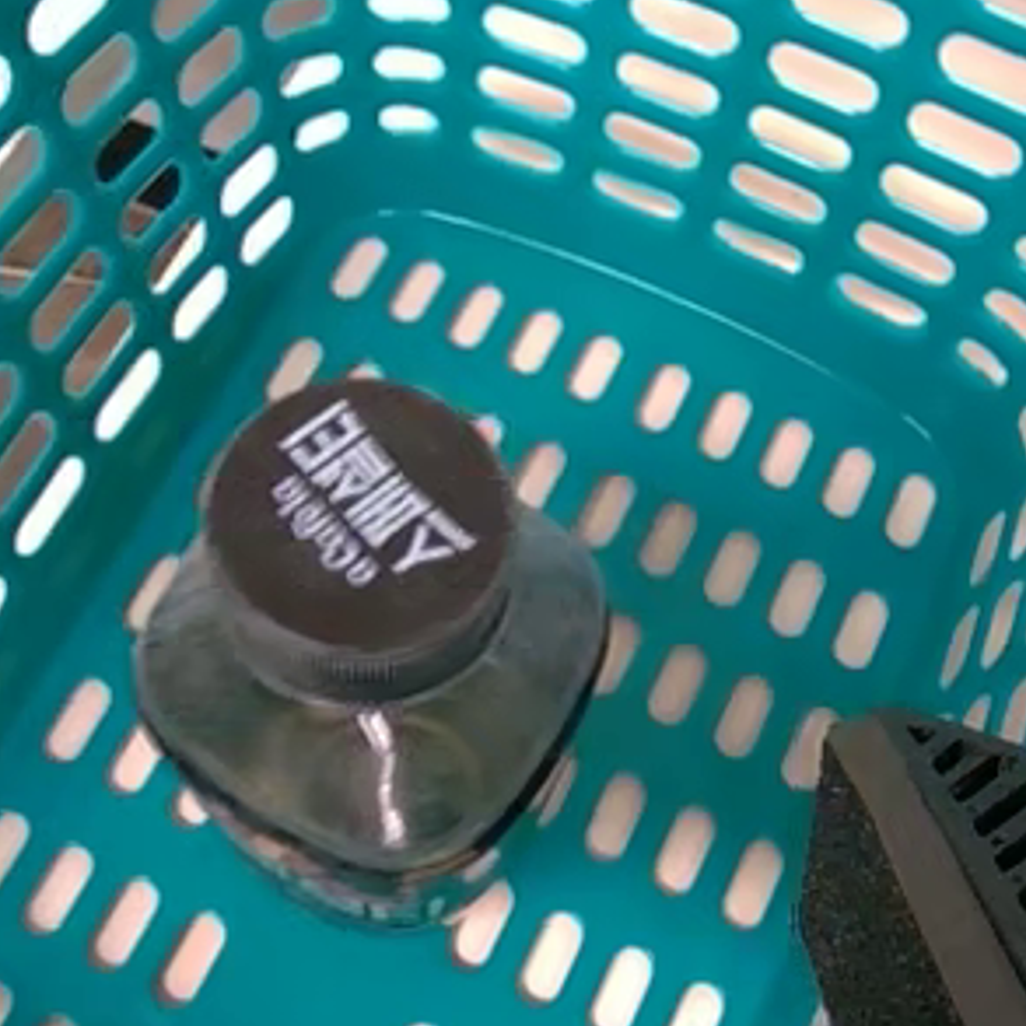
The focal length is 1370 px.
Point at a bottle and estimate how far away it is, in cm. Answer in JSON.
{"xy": [369, 653], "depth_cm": 16.5}
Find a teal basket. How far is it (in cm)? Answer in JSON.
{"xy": [999, 243], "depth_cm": 31.0}
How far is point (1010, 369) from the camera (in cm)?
33.1
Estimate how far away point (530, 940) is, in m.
0.317
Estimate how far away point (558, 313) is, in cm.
37.4
